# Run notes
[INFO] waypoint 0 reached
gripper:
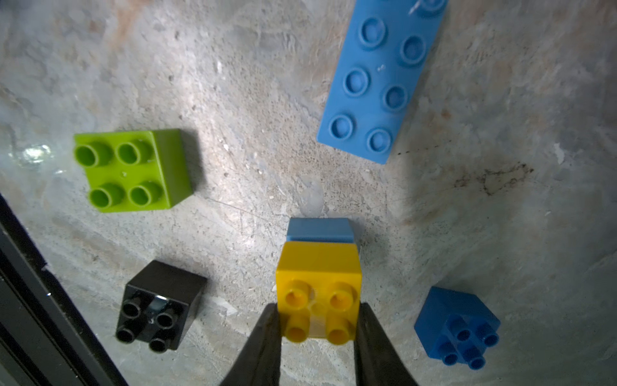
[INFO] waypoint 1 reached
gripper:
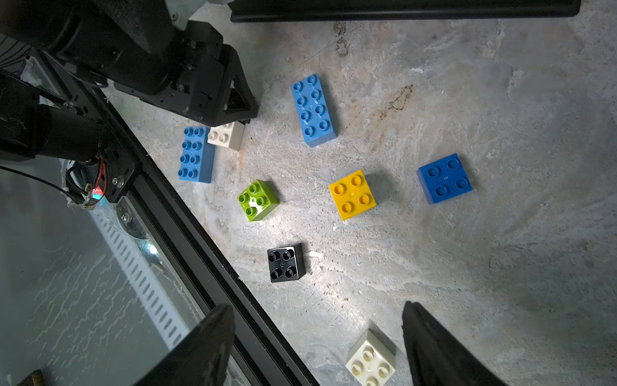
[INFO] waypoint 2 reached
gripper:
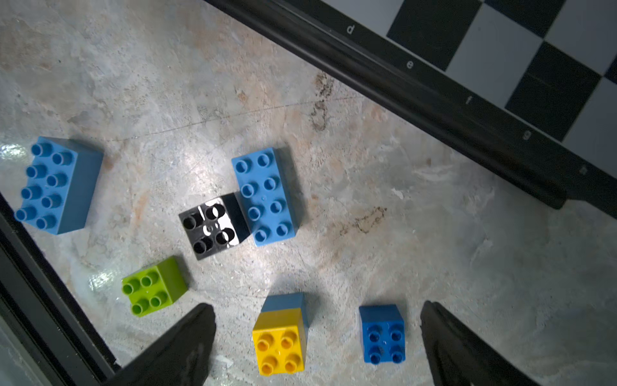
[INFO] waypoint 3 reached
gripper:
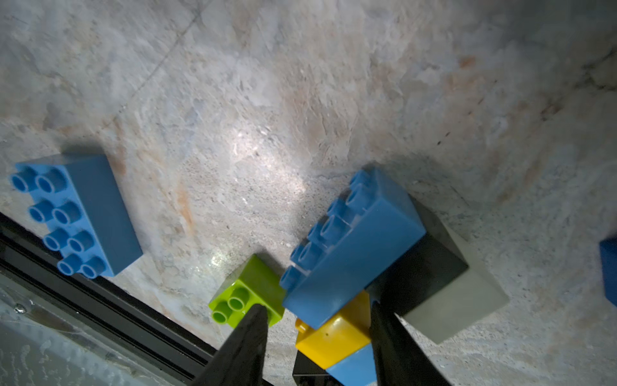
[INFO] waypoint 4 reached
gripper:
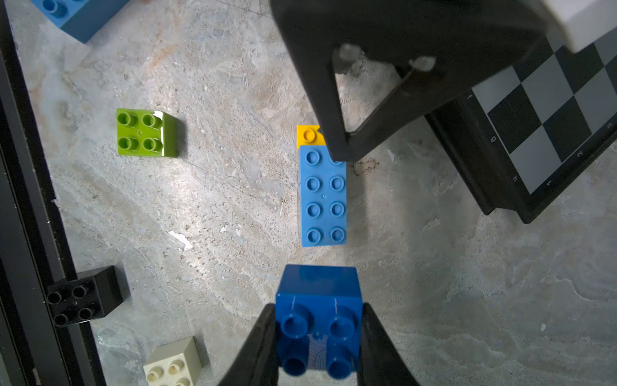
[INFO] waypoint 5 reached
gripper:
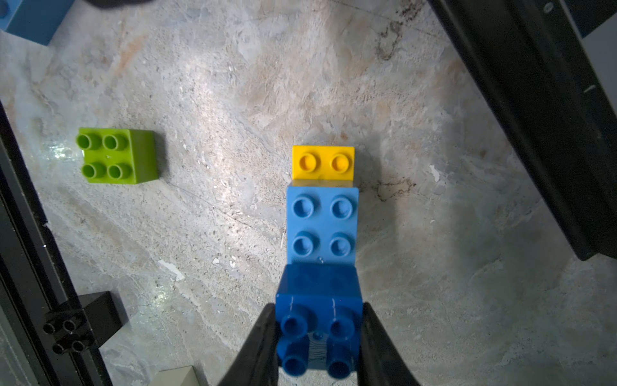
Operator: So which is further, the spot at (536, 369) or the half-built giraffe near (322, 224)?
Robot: the spot at (536, 369)
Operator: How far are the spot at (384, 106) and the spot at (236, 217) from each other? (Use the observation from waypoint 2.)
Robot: 0.131 metres
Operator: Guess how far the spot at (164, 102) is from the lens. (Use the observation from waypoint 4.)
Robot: 0.176 metres
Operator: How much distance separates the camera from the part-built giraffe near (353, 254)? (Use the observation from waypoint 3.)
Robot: 0.086 metres
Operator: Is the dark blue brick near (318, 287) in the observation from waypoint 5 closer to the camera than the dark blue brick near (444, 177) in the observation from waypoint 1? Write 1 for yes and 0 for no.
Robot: 1
